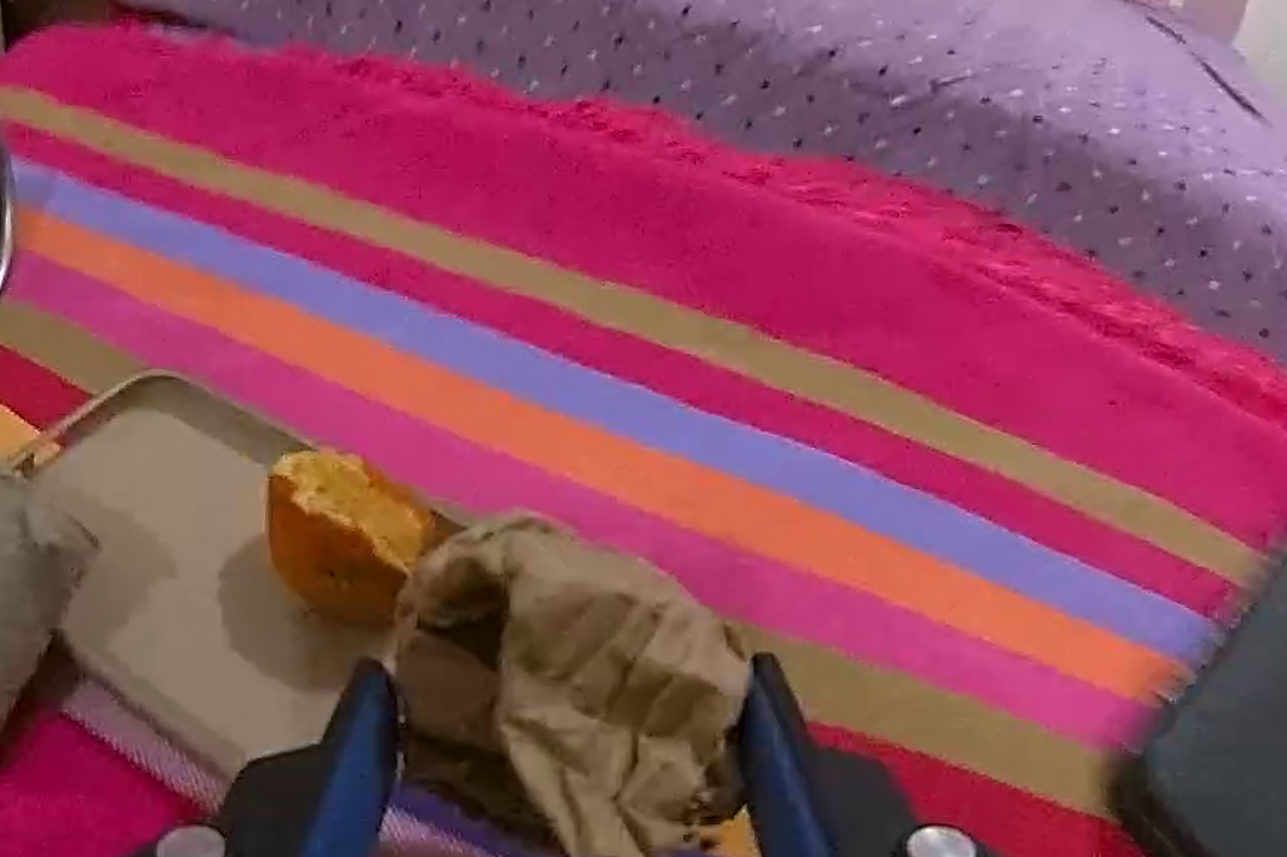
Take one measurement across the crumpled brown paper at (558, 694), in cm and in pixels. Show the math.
True size ≈ 4.7 cm
Endpoints: (393, 625), (730, 766)
Size in the image = √((730 − 393)² + (766 − 625)²) = 365 px
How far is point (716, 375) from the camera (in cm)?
23.9
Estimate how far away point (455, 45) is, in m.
0.907
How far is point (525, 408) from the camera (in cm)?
22.4
